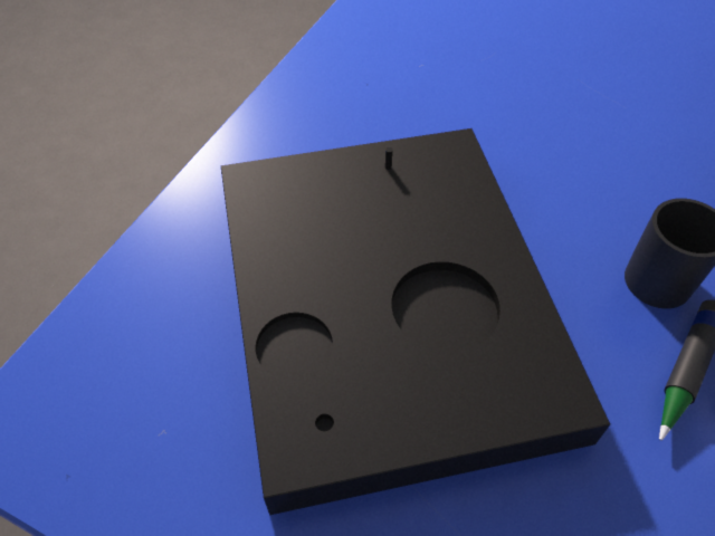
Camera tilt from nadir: 37°
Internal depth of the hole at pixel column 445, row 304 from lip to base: 0.7 centimeters
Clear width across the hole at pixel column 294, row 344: 3.8 centimeters
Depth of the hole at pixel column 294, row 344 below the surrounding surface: 0.5 centimeters
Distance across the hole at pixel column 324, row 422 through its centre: 0.8 centimeters
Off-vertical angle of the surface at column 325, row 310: 90°
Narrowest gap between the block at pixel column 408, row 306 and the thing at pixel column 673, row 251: 5.5 centimeters
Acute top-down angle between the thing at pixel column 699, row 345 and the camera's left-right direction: 56°
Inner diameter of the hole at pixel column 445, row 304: 5.5 centimeters
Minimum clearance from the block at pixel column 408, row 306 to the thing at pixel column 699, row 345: 2.8 centimeters
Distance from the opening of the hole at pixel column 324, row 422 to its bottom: 0.6 centimeters
